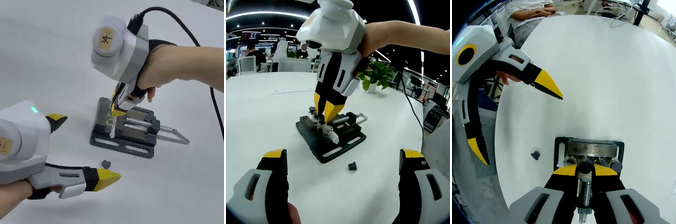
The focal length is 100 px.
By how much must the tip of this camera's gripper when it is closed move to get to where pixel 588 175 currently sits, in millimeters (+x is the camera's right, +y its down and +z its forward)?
(7, 25, 3)

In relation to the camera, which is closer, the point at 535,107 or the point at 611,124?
the point at 611,124

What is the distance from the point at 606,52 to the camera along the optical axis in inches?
8.54

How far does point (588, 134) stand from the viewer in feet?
0.605

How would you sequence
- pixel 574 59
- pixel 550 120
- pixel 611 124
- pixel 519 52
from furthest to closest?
1. pixel 574 59
2. pixel 550 120
3. pixel 611 124
4. pixel 519 52

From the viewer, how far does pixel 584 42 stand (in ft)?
0.773

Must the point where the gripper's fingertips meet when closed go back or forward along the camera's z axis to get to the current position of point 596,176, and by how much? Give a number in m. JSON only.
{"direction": "back", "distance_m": 0.048}

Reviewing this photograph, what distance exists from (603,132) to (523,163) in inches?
7.58

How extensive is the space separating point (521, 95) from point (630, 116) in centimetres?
25.7

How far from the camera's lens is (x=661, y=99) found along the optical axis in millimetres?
166

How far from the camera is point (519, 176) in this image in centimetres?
19.1

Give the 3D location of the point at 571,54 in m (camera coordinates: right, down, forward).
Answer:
(0.013, -0.153, 0.230)

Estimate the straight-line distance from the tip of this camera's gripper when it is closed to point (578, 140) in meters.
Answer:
0.042

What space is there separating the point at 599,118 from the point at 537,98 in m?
0.142

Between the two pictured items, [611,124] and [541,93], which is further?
[541,93]

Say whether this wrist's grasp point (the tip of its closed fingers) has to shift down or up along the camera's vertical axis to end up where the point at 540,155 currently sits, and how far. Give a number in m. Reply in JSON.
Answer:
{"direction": "down", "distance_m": 0.021}

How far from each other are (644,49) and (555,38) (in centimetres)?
30.5

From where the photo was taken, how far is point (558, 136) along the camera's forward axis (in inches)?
7.62

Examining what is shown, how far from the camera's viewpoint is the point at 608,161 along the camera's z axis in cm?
12.5

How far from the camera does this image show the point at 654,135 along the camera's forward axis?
154mm

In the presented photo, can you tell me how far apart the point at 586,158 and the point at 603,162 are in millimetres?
26

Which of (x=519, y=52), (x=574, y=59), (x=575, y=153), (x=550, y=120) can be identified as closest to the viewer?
(x=519, y=52)

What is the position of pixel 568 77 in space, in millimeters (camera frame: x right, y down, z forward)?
(8, -78, 216)

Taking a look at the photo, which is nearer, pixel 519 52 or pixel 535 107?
pixel 519 52

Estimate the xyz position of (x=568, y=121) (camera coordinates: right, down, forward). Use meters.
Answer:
(0.010, 0.018, 0.196)

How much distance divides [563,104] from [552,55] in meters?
0.147

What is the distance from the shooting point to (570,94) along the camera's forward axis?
0.678 ft
